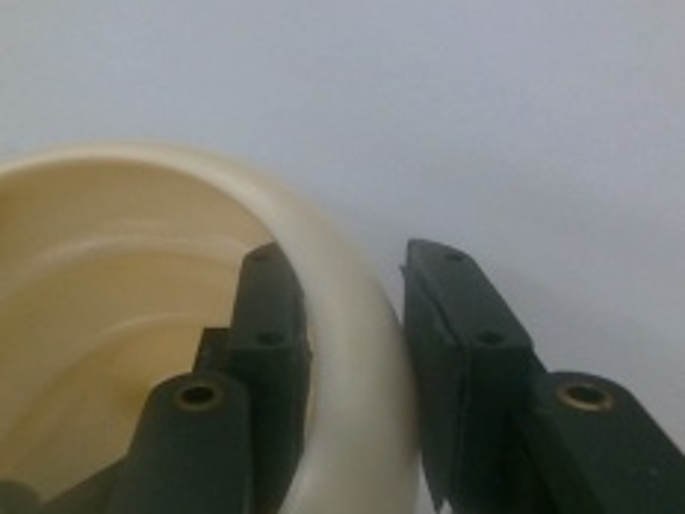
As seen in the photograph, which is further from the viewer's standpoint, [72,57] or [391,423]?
[72,57]

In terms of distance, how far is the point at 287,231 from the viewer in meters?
0.085

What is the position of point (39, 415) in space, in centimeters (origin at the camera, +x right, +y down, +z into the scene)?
(-7.1, 3.7, 14.4)

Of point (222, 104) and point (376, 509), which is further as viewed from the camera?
point (222, 104)

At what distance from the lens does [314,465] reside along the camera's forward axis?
0.223 feet

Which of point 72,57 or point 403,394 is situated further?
point 72,57

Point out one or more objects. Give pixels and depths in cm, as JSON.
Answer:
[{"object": "cup", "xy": [36, 329], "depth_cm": 13.0}]

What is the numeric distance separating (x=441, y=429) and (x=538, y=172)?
0.545ft

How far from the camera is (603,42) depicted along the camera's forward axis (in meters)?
0.265

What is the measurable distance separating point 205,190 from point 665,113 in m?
0.205

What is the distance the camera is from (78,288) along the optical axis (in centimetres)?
12.8

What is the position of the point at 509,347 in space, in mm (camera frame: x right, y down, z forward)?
(19, 10, 74)

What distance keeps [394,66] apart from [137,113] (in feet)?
0.346

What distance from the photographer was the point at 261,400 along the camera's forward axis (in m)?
0.072

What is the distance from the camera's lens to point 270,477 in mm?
73

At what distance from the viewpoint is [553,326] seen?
0.193 meters

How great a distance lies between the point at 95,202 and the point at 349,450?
6.2 centimetres

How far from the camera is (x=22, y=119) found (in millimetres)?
253
